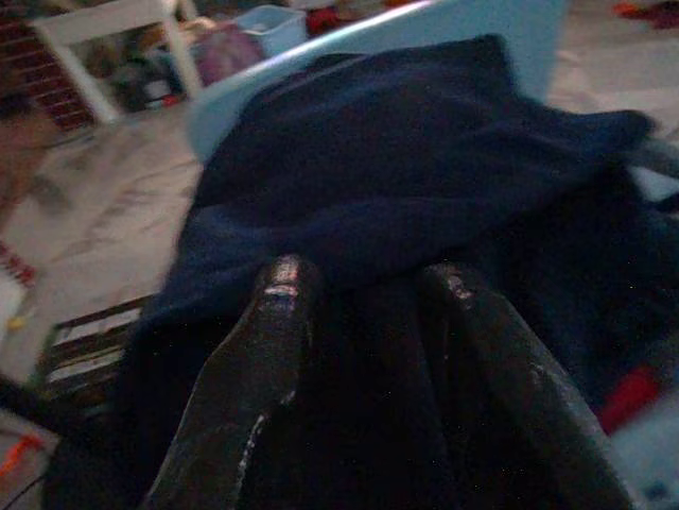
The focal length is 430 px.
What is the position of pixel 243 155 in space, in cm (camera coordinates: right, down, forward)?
(-4.8, -4.8, 20.7)

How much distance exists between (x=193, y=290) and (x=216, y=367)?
5.8 centimetres

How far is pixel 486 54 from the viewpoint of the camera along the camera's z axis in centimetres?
25.5

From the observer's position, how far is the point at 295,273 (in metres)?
0.08

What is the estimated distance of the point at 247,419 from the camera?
0.180 feet

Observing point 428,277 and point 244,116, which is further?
point 244,116

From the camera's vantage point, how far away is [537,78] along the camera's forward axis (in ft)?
1.44

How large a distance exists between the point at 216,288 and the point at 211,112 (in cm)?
27.5

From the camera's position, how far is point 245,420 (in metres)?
0.06

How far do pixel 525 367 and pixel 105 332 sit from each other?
91.7 cm

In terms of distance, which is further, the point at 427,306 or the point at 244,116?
the point at 244,116

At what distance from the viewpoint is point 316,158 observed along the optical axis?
185 millimetres

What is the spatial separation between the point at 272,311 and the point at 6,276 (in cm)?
135.6

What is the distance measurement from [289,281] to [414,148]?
112 millimetres

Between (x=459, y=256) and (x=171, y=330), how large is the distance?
0.271 feet

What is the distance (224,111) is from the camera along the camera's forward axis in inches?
13.69

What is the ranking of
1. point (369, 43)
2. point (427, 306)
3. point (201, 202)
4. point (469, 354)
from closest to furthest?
1. point (469, 354)
2. point (427, 306)
3. point (201, 202)
4. point (369, 43)

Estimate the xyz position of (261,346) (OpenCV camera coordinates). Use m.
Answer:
(-0.012, 0.013, 0.063)

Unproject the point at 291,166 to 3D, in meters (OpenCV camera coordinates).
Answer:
(-0.023, -0.040, 0.189)

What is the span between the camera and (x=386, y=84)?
21.8cm

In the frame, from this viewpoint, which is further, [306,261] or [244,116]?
[244,116]

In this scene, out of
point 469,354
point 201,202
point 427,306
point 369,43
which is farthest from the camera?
point 369,43

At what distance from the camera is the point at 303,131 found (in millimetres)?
205
